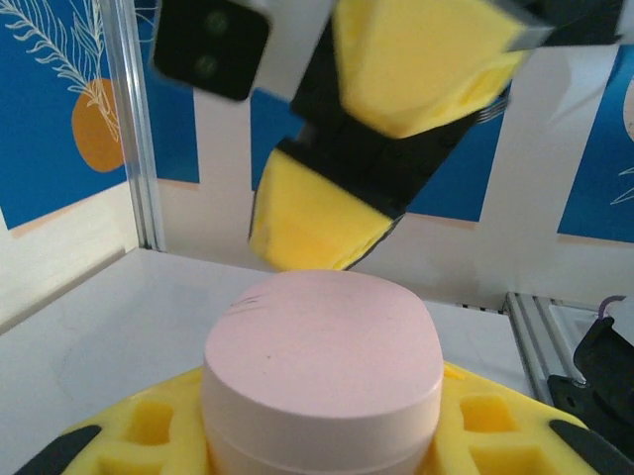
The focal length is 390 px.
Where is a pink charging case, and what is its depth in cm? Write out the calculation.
Position in the image: (322, 368)
Edge pixels: (203, 372), (442, 372)
Span in the image = 442 − 203 = 239 px
Real span ≈ 3.6 cm
Distance = focal length × real span ÷ span in the image = 390 × 3.6 ÷ 239 = 5.9 cm
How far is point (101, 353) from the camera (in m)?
0.512
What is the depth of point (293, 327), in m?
0.068
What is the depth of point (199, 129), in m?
0.728
